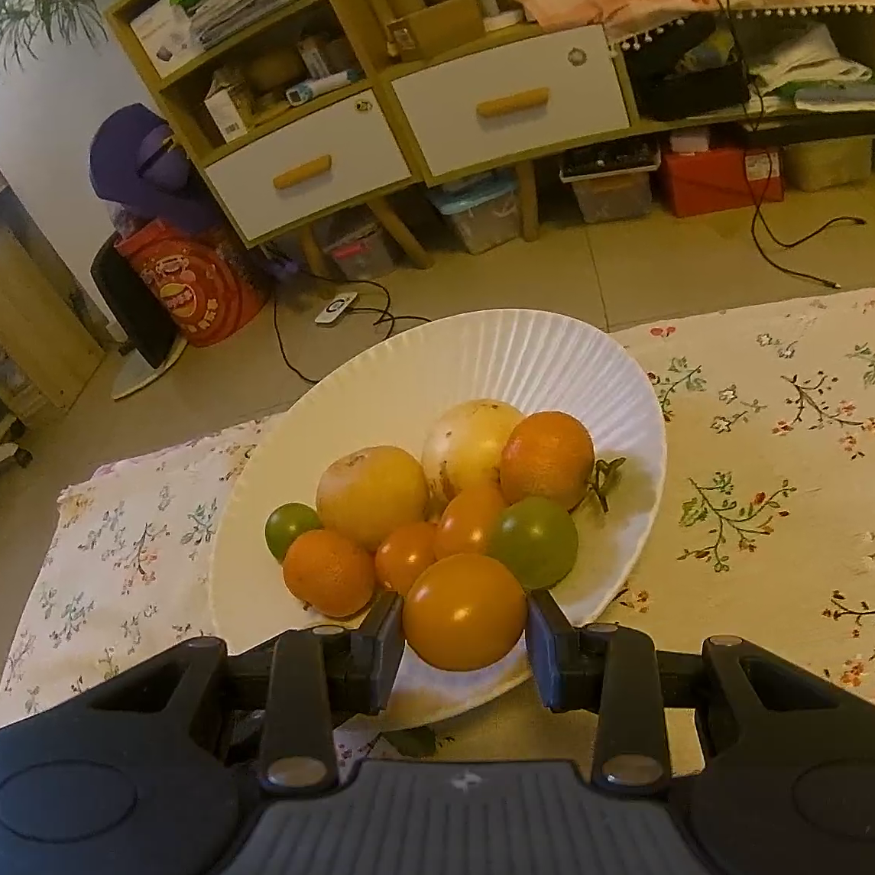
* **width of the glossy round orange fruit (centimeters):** 3
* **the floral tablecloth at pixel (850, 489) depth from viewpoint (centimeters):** 20
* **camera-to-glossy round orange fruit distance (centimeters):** 13
